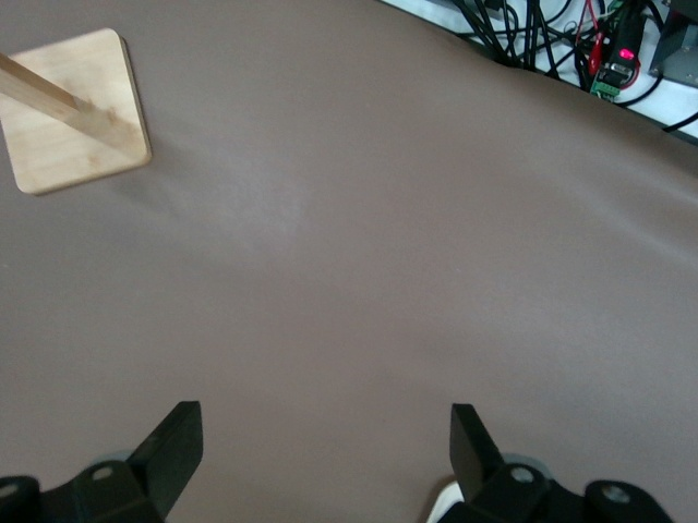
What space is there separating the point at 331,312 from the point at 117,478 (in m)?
0.382

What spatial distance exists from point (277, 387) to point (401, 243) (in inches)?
8.57

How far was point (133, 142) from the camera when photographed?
1.591 ft

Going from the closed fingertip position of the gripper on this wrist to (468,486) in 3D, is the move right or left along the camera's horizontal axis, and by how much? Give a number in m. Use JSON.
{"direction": "right", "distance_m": 0.045}

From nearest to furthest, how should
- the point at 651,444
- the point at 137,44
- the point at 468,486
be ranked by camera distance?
1. the point at 468,486
2. the point at 651,444
3. the point at 137,44

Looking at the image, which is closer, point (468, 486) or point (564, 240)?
point (468, 486)

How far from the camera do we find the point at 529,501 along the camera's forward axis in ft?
0.310

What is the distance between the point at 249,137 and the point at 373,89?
15.3cm

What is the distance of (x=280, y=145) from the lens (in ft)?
1.596

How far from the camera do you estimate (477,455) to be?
11.7 cm

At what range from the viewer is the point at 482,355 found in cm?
47.4

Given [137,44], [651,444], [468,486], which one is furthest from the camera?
[137,44]

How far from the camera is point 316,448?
48.2cm

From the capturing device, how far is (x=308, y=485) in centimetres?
48.2

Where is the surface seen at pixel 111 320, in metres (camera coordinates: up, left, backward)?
(-0.065, 0.284, -0.495)

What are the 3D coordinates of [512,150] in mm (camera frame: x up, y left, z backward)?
(129, -179, -472)

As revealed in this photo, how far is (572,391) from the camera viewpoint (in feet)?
1.536

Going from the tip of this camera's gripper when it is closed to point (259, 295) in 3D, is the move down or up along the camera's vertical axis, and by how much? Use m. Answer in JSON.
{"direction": "up", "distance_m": 0.028}

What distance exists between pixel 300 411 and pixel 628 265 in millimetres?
403

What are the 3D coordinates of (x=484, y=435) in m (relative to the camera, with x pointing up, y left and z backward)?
(-0.051, -0.040, -0.126)

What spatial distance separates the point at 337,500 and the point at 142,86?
0.534 meters

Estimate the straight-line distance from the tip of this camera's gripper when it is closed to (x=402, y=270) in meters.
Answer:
0.327

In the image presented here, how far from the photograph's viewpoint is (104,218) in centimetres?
49.6

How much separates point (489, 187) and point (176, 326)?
393 mm

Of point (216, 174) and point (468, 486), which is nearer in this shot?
point (468, 486)

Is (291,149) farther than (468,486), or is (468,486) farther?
(291,149)

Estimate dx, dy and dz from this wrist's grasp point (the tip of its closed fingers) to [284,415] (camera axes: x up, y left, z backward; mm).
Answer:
(-110, 68, -320)
